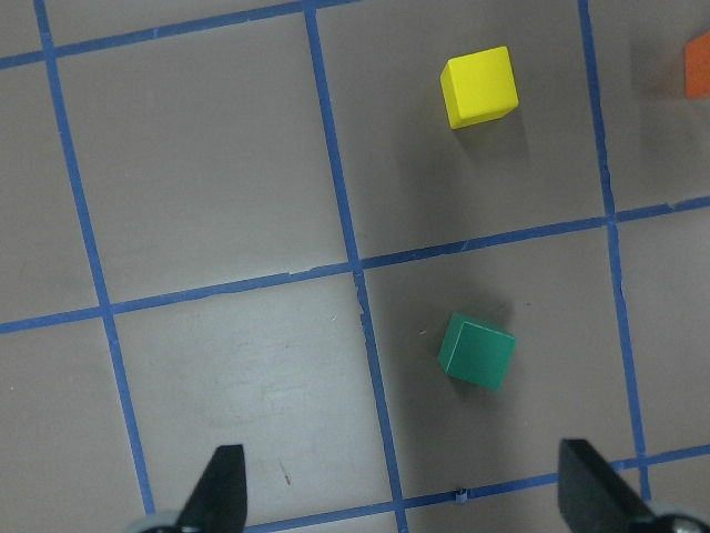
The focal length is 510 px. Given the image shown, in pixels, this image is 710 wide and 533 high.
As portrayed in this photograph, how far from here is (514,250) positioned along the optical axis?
48.0 centimetres

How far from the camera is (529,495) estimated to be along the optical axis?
50.2cm

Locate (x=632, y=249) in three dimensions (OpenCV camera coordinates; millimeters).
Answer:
(256, -15, 480)

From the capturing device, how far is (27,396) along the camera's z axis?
49.2cm

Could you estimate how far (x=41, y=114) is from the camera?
468mm

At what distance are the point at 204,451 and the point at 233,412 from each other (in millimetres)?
49

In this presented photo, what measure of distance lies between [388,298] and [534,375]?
15.8 cm

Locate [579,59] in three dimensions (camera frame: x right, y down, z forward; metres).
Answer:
(0.199, -0.187, 0.465)

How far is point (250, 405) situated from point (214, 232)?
0.554 ft

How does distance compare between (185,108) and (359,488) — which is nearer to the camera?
(185,108)

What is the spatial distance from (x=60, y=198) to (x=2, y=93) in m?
0.107

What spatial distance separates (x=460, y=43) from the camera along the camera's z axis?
463 mm

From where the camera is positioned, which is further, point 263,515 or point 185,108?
point 263,515

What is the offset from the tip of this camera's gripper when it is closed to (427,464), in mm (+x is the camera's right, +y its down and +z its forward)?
(54, 135, 339)

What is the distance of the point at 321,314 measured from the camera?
0.486m

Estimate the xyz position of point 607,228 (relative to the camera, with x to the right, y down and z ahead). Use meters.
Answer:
(0.231, -0.035, 0.478)

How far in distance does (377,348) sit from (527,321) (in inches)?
5.67

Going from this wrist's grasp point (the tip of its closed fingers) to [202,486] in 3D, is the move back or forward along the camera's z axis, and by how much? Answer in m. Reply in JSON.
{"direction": "back", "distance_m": 0.039}

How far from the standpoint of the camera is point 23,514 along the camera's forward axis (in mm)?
503

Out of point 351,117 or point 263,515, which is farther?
point 263,515

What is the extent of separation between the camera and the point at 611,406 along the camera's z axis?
0.494m

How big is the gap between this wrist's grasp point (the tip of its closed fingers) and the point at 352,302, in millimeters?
326

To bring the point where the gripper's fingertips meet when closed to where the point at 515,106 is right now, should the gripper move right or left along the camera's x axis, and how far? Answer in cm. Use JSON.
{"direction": "right", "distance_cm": 11.6}

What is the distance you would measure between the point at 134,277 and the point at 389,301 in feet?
0.790

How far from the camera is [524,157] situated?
472 mm
